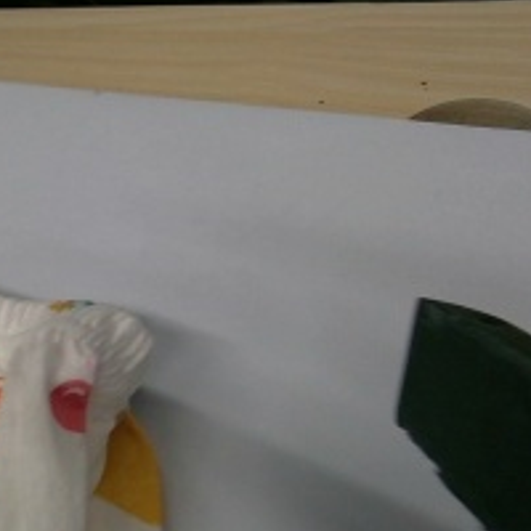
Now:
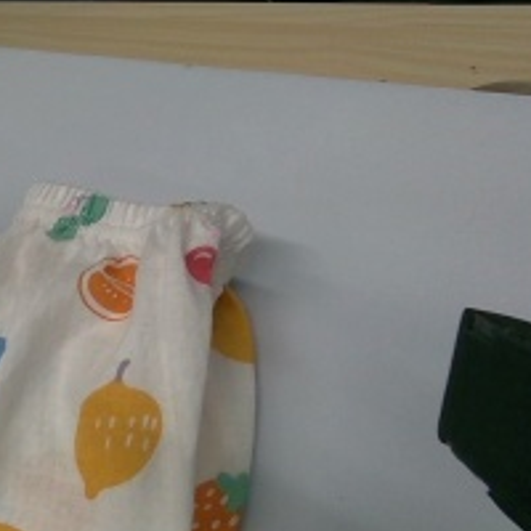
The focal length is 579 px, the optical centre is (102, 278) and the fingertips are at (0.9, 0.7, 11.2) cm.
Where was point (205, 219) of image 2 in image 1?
[81, 335]
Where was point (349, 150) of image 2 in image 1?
[277, 205]
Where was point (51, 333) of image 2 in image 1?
out of view
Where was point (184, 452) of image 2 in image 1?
out of view
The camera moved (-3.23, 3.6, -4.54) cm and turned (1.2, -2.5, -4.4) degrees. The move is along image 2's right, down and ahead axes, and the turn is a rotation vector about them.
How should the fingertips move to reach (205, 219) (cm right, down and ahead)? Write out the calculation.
Same point in image 1: (81, 335)
Lens distortion: small
Corrected for the turn = (81, 335) rotated by (-1.2, 2.5, 4.4) degrees = (101, 346)
Parallax in y = 346 - 219 = 127 px
Pixels from centre = 346 - 278 = 68 px
Depth = (focal length * move down - pixels from centre * move ahead) / parallax = (579 * 3.6 - 68 * (-4.54)) / 127 = (2084.4 - (-308.72)) / 127 = 2393.12 / 127 = 18.8 cm
Right of the camera = (x - centre x) * depth / focal length = (205 - 102) * 18.8 / 579 = 3.3 cm
Down from the camera = (y - centre y) * depth / focal length = (219 - 278) * 18.8 / 579 = -1.9 cm
Offset = (right, down, depth) - fingertips = (3.3, -1.9, 18.8) - (0.9, 0.7, 11.2) = (2.4, -2.6, 7.6) cm
Between the fingers? no
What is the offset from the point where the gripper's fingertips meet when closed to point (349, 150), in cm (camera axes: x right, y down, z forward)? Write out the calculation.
Same point in image 1: (277, 205)
Lens distortion: small
Corrected for the turn = (277, 205) rotated by (-1.2, 2.5, 4.4) degrees = (309, 231)
Parallax in y = 231 - 150 = 81 px
Pixels from centre = 231 - 278 = -47 px
Depth = (focal length * move down - pixels from centre * move ahead) / parallax = (579 * 3.6 - (-47) * (-4.54)) / 81 = (2084.4 - 213.38) / 81 = 1871.02 / 81 = 23.1 cm
Right of the camera = (x - centre x) * depth / focal length = (349 - 102) * 23.1 / 579 = 9.9 cm
Down from the camera = (y - centre y) * depth / focal length = (150 - 278) * 23.1 / 579 = -5.1 cm
Offset = (right, down, depth) - fingertips = (9.9, -5.1, 23.1) - (0.9, 0.7, 11.2) = (9.0, -5.8, 11.9) cm
Between the fingers? no
